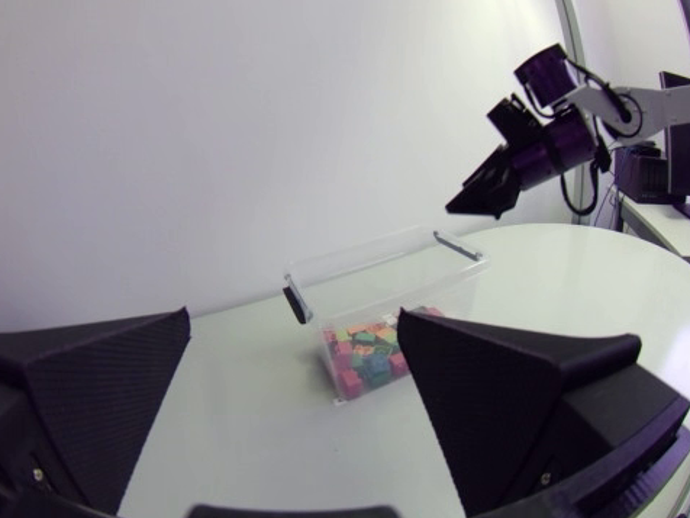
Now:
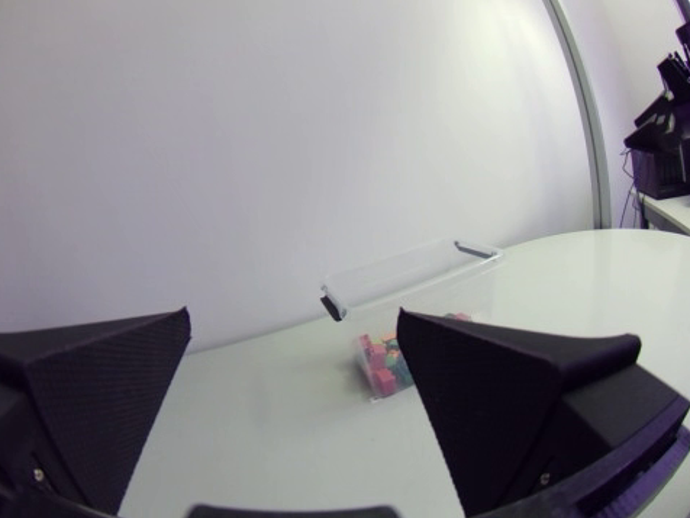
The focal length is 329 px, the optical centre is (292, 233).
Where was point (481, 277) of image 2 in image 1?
[469, 280]
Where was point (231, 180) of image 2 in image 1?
[188, 143]
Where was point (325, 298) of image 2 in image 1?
[287, 288]
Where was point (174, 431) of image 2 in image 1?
hidden
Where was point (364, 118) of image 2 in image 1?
[342, 82]
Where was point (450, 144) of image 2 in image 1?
[432, 119]
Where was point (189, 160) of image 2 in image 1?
[142, 119]
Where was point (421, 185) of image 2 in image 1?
[397, 159]
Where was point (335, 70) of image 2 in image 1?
[315, 27]
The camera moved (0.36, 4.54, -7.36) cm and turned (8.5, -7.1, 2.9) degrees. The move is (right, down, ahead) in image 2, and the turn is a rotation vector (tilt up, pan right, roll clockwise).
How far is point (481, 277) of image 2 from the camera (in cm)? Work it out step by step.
Same point in image 1: (469, 280)
Lens distortion: too large to triangulate
Depth by eye ≈ 44.3 cm
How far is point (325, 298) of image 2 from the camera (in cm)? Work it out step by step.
Same point in image 1: (287, 288)
Lens distortion: small
Corrected for the turn = (287, 288) rotated by (-8.5, 7.1, -2.9) degrees = (333, 340)
Shift in y = 340 - 298 = 42 px
Pixels from centre = 340 - 233 = 107 px
Depth = (focal length · move down - pixels from centre · move ahead) / shift = (329 · 4.54 - 107 · (-7.36)) / 42 = (1493.66 - (-787.52)) / 42 = 2281.18 / 42 = 54.3 cm
